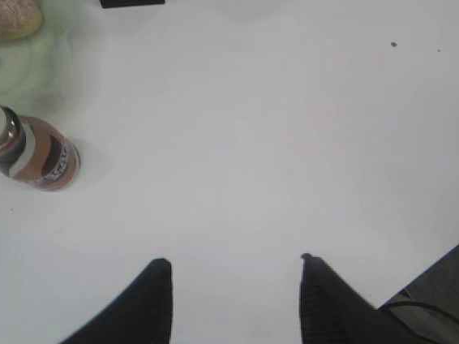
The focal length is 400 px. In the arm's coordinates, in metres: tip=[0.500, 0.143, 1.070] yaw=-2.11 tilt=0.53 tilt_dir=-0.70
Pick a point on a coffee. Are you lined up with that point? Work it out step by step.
Coffee: at (30, 150)
Spot straight below the gripper: (203, 255)
Offset right in the picture ≈ -0.142 m
Offset up in the picture ≈ 0.083 m
Picture right, in the arm's axes = (cos(yaw), sin(yaw)) = (cos(-2.11), sin(-2.11)) = (-0.513, -0.858)
Picture up, in the arm's axes = (-sin(yaw), cos(yaw)) = (0.858, -0.513)
Move = offset right * picture right + offset up * picture up = -0.142 * (-0.513, -0.858) + 0.083 * (0.858, -0.513) = (0.144, 0.079) m
Goal = tip + move = (0.500, 0.143) + (0.144, 0.079) = (0.644, 0.222) m
Distance to move = sqrt(0.144^2 + 0.079^2) = 0.164 m
Lined up (within 0.02 m)? 0.164 >= 0.02, so no
